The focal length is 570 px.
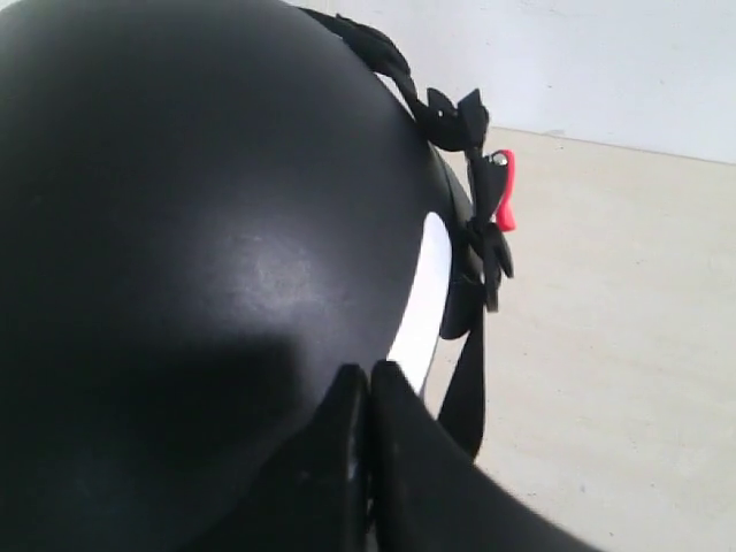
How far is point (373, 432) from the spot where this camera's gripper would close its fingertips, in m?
0.02

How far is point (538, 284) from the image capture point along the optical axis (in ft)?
1.81

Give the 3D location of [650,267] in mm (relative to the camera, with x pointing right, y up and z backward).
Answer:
(271, -16, -546)

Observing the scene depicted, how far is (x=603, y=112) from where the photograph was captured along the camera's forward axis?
1.982 ft

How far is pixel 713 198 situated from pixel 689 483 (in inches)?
11.62

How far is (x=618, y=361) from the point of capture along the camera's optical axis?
1.627 feet

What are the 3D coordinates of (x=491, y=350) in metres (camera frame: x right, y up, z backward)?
(0.114, -0.091, -0.519)

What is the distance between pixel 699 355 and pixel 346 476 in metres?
0.51

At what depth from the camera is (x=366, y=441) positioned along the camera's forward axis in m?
0.10

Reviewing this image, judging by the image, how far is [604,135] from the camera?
0.63 m

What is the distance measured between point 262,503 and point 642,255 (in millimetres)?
562

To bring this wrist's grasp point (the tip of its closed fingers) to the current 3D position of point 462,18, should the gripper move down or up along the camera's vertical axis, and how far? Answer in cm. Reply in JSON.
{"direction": "up", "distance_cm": 26.6}

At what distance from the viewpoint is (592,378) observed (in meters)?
0.49

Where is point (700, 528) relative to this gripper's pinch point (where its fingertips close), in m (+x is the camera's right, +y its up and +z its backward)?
(0.241, -0.167, -0.293)

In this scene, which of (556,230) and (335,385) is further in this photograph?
(556,230)

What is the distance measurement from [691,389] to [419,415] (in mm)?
470

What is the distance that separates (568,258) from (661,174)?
15.2 cm

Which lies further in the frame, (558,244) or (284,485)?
(558,244)

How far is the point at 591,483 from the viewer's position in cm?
44.2

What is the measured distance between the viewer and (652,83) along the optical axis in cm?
55.5

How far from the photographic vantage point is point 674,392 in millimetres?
474

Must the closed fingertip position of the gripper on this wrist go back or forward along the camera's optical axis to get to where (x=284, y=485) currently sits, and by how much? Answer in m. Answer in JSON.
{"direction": "back", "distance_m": 0.047}

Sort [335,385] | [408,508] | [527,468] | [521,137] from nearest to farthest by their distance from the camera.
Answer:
1. [408,508]
2. [335,385]
3. [527,468]
4. [521,137]

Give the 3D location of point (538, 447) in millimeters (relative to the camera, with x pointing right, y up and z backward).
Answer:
(140, -160, -463)

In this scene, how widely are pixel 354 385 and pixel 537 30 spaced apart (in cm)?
53.6

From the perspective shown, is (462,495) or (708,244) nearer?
(462,495)

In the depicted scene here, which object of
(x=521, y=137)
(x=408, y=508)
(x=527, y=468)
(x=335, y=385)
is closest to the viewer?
(x=408, y=508)
